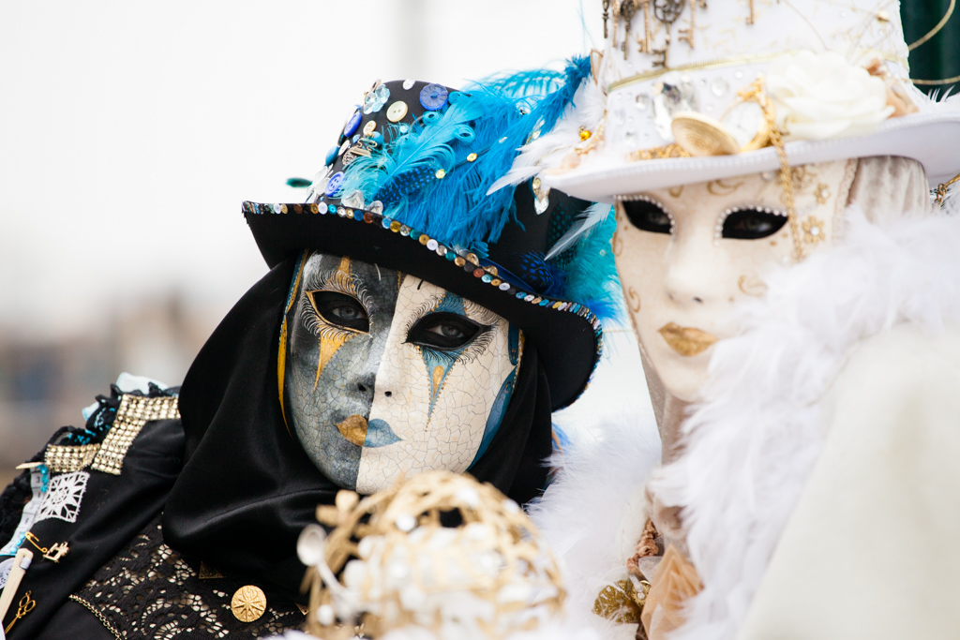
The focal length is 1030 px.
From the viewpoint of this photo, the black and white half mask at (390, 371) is 0.864 metres away.
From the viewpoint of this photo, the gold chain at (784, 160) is 0.646 metres away.
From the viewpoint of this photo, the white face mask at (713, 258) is 0.679 metres away.
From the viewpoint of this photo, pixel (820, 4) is 0.667 metres away.
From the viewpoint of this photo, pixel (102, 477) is 0.975 metres away.
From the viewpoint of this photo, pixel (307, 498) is 0.897 metres away.
